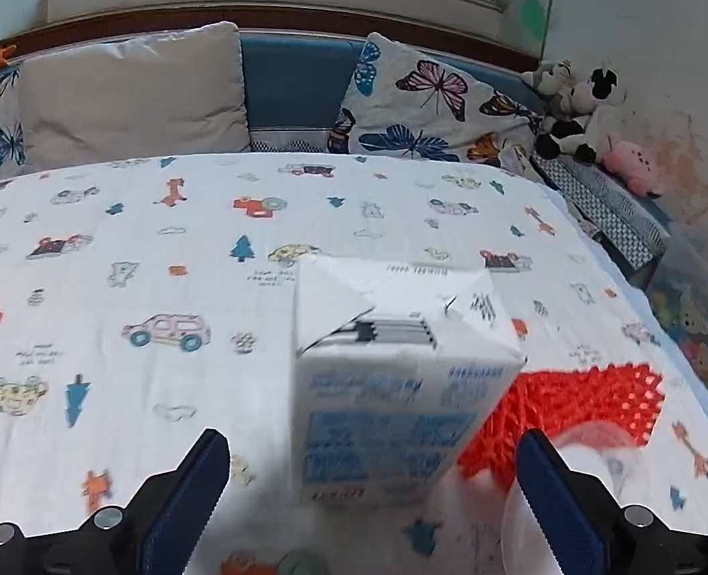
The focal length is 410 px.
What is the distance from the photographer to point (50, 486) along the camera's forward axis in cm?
14.2

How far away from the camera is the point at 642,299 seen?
34.3cm

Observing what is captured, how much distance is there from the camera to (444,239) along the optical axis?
349 mm

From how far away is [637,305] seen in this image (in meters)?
0.333

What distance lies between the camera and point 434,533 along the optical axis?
161mm

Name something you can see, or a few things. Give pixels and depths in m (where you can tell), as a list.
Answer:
- cup (544,545)
- net (565,404)
- white cartoon-print cloth (135,283): 0.252 m

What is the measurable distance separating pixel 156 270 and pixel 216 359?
0.305 feet

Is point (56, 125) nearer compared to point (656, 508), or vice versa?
point (656, 508)

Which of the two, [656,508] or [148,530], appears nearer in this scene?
[148,530]

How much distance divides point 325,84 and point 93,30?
83.6cm

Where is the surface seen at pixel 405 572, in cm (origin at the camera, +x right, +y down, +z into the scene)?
(2.1, 12.1, 14.6)

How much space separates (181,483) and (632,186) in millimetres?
1276

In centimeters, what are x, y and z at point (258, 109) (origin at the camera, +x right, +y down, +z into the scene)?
(-25.4, -47.8, 101.3)

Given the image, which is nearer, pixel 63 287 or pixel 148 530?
pixel 148 530

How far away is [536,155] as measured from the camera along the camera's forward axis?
118.6cm

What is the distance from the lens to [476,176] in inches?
18.83

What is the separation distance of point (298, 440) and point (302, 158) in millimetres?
365

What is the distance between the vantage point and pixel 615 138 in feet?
3.339
